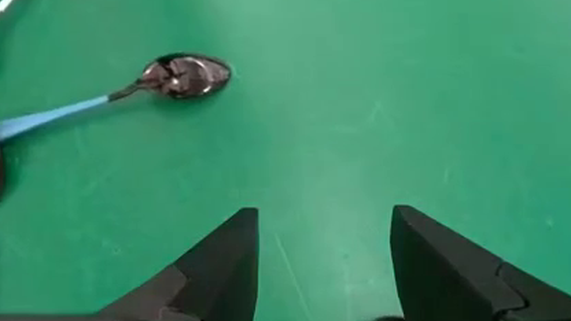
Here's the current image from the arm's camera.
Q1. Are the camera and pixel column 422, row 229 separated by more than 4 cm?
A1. yes

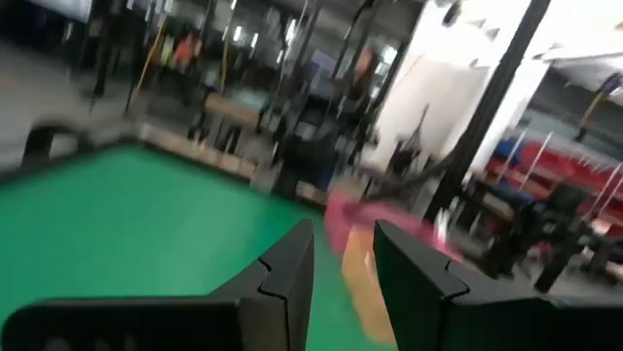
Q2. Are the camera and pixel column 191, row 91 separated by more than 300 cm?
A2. yes

